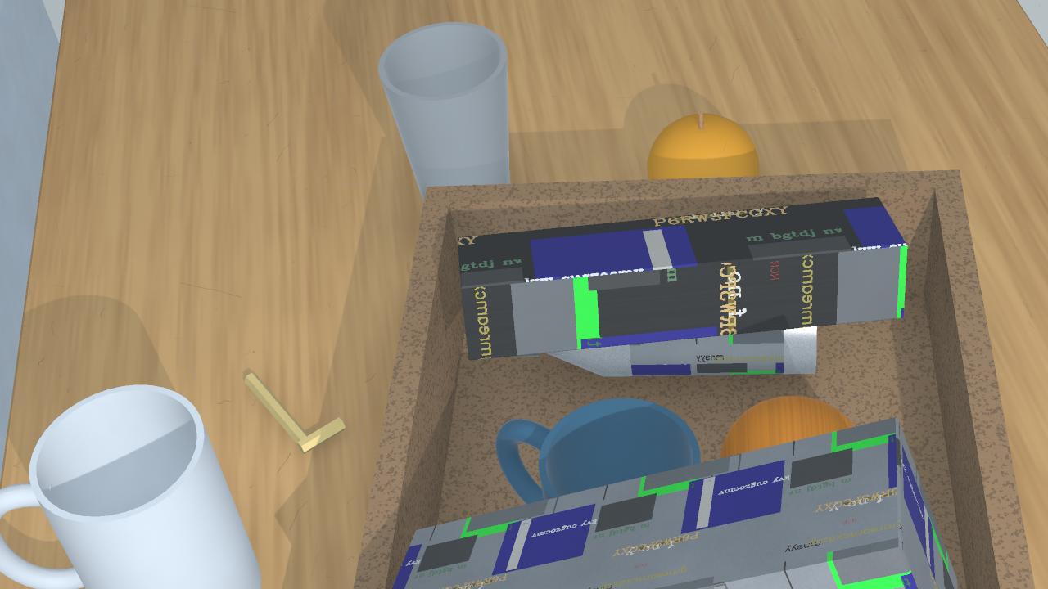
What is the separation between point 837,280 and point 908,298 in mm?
117

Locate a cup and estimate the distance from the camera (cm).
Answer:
(455, 122), 79.9 cm

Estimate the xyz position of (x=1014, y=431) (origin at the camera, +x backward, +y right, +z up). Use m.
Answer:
(-0.726, 0.229, -0.064)

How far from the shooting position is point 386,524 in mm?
634

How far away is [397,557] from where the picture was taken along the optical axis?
63.5cm

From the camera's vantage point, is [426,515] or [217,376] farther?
[217,376]

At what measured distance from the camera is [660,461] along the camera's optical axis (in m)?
0.665

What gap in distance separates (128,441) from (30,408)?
146 mm

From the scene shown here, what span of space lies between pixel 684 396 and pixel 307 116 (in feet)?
1.081

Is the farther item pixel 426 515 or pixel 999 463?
pixel 426 515

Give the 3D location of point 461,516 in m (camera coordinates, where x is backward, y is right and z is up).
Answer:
(-0.722, -0.029, -0.103)

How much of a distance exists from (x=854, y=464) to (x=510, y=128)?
446mm

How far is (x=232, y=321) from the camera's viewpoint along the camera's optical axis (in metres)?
0.835

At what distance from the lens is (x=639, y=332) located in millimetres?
693

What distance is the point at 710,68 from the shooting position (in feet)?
3.102

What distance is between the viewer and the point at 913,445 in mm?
723

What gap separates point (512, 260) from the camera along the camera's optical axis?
0.693m

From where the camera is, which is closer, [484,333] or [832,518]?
[832,518]
